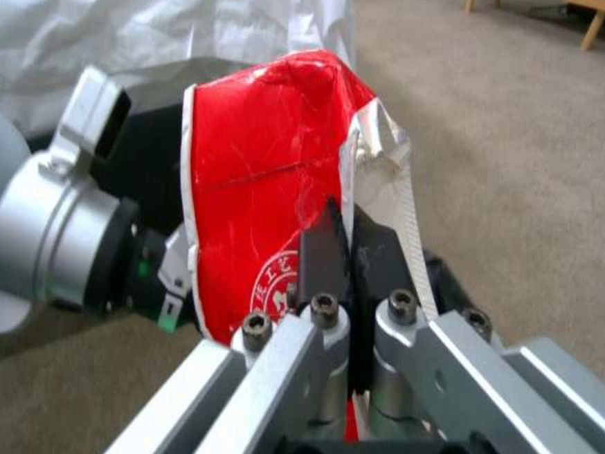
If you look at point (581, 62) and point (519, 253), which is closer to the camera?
point (519, 253)

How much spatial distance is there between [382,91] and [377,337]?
1387mm

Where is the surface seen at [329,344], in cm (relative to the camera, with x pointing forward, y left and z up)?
(8.4, -0.7, -2.2)

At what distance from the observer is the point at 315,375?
0.080m

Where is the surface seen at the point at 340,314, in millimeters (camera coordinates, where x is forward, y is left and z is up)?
(90, -10, -17)

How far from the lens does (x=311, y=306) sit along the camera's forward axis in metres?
0.088

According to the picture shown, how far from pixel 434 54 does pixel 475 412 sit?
5.775 feet

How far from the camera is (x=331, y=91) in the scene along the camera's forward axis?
0.131m

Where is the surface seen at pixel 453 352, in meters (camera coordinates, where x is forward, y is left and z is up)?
(0.070, -0.032, -0.020)

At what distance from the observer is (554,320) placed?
62.4 centimetres

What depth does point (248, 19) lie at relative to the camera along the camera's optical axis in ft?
1.768

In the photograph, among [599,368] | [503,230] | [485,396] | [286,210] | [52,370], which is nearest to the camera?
[485,396]

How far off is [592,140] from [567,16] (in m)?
1.141

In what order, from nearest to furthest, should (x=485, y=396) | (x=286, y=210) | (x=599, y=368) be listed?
(x=485, y=396) < (x=286, y=210) < (x=599, y=368)

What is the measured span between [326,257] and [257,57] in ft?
1.656

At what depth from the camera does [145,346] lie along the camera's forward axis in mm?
697

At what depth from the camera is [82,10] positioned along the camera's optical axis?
490 mm

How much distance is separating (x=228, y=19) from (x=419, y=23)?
173.9cm

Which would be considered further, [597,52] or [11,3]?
[597,52]

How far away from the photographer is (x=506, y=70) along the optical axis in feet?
4.534

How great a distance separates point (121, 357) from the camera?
0.685 m

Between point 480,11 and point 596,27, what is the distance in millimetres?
706

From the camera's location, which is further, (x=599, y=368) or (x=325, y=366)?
(x=599, y=368)
